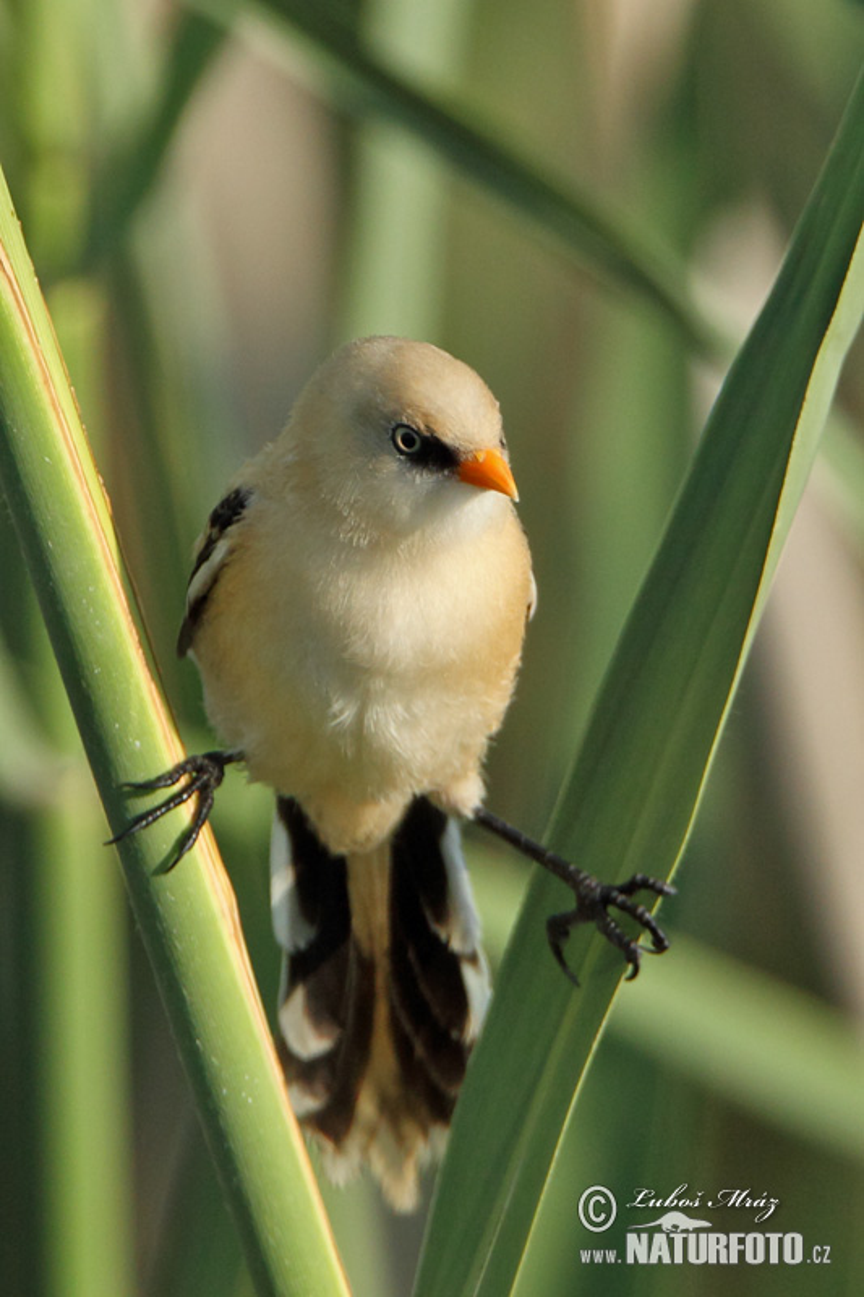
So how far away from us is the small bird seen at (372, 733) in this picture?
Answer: About 12.0 inches.
